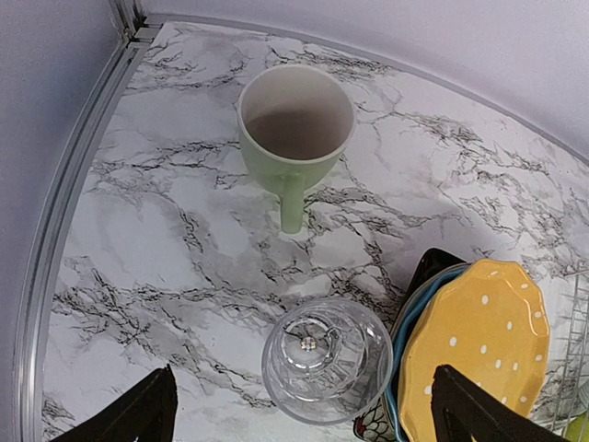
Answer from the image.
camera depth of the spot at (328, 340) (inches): 10
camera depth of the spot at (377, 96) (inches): 13
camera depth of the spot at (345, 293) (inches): 11
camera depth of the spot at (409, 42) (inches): 13
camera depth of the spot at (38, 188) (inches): 11
